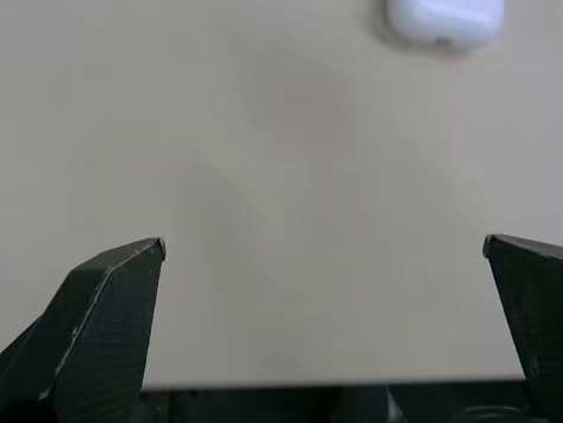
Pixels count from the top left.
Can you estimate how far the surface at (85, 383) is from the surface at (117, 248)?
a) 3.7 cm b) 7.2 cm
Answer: a
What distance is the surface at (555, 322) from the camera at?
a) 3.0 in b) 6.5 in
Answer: a
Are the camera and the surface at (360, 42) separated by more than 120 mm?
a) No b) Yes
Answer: b
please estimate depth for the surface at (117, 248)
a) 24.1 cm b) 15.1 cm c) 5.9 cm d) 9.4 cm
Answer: d
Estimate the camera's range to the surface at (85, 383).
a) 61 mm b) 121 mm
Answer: a
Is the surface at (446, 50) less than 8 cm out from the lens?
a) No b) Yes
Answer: a
